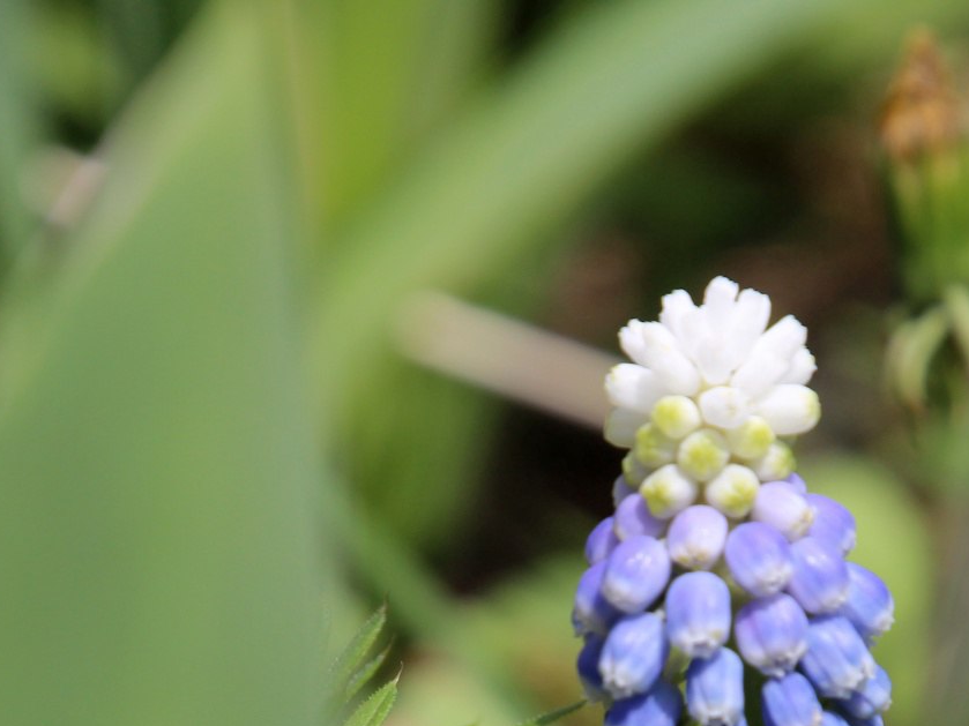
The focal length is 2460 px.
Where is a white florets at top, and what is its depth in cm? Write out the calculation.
Pixel: (710, 399)
Edge pixels: (651, 511), (762, 293)
Size in the image = √((762 - 651)² + (511 - 293)²) = 245 px
True size ≈ 1.3 cm
Distance from the camera = focal length · true size / size in the image = 2460 · 1.3 / 245 = 13.1 cm
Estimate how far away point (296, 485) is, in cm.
9.7
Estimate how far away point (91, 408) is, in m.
0.095
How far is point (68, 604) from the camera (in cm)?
9.6
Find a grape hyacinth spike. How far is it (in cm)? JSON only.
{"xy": [729, 578], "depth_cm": 13.4}
